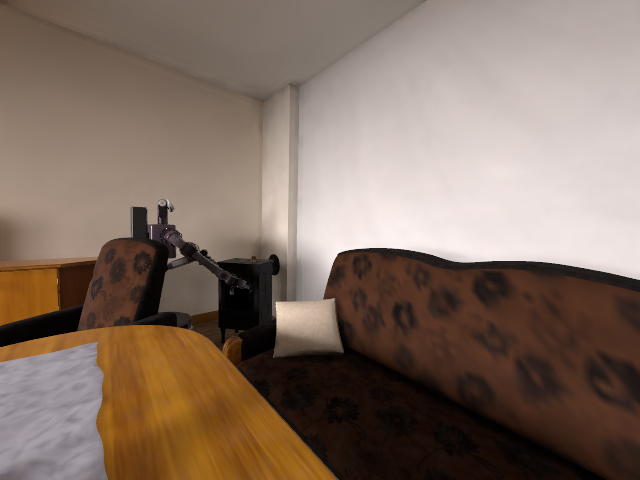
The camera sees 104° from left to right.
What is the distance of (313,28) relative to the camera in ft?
6.13

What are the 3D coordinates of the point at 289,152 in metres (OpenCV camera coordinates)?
(-0.322, -0.923, 2.626)

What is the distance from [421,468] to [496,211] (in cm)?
124.0

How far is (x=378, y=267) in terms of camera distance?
1290 millimetres

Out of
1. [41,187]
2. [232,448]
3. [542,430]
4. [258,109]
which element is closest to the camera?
[232,448]

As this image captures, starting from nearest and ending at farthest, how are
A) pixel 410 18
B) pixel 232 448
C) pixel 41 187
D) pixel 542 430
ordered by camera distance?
pixel 232 448 → pixel 542 430 → pixel 410 18 → pixel 41 187

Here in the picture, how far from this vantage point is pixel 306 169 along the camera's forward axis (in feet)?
8.53

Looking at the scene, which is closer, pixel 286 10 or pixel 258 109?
pixel 286 10

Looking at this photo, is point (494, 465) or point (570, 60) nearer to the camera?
point (494, 465)

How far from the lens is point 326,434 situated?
772 millimetres

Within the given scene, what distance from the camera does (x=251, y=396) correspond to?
0.61 meters

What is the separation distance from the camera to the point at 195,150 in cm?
255.9

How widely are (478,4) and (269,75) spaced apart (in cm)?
178.2

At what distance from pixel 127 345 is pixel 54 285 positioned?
1427 mm

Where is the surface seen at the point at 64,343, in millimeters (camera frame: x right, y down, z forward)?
(-882, 357, 859)

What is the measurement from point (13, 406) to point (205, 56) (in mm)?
2614

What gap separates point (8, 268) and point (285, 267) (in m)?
1.95

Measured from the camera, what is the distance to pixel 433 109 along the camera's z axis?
1.60 m

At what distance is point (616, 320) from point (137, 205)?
2.99 meters

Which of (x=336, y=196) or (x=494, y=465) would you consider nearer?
(x=494, y=465)

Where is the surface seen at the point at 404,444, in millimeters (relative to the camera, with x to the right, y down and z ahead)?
(248, 601, 731)

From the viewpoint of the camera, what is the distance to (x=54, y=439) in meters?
0.48

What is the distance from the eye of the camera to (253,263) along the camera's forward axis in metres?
2.14
